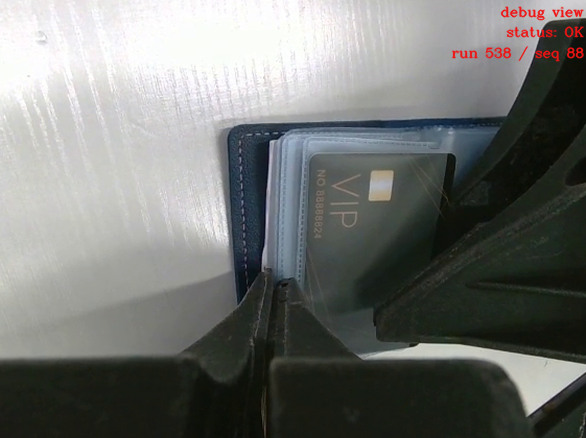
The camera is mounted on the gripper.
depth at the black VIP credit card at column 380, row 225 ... 15 cm
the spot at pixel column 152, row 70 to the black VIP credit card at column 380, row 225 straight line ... 9 cm
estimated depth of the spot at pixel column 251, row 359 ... 8 cm
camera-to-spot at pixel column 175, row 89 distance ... 13 cm
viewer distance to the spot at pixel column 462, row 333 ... 14 cm
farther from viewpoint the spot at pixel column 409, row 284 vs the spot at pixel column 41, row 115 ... The spot at pixel column 409, row 284
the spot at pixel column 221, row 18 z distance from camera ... 13 cm
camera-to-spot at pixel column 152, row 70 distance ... 12 cm
